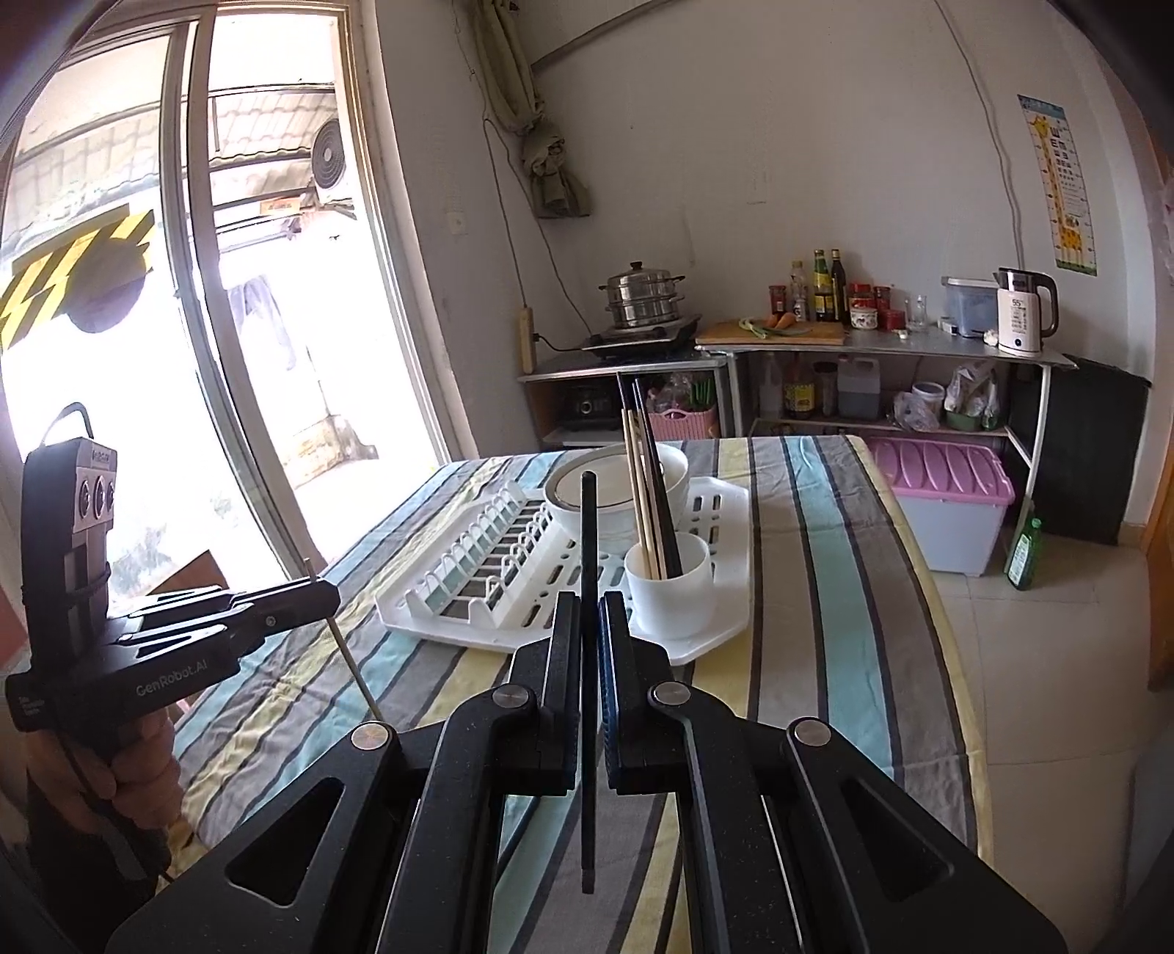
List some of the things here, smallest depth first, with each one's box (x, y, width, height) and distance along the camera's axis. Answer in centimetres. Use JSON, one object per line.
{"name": "white cup", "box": [624, 533, 92, 108], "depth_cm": 32.6}
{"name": "white bowl", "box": [544, 443, 145, 113], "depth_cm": 41.7}
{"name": "white plastic dish rack", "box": [376, 477, 375, 189], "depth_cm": 46.9}
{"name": "pink lidded storage box", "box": [866, 437, 150, 139], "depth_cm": 96.0}
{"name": "wooden cutting board", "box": [695, 320, 150, 27], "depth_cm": 107.9}
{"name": "green glass bottle", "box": [813, 249, 23, 72], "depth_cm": 130.9}
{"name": "pink plastic basket", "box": [649, 407, 72, 33], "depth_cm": 138.2}

